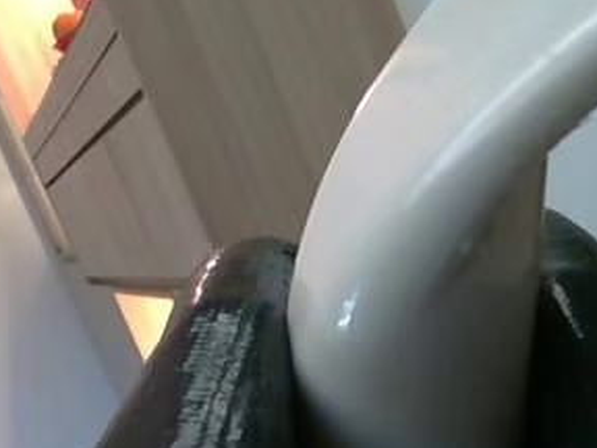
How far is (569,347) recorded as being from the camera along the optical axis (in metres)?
0.063

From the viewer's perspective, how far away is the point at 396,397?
0.063 m

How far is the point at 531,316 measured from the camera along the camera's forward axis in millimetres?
64

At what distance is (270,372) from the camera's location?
2.58 inches

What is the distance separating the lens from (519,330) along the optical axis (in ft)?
0.207

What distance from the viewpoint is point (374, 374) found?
0.204ft

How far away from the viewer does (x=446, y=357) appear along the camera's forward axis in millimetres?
61

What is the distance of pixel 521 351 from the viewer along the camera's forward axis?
64 mm

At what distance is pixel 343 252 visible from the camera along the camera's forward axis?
0.204 feet
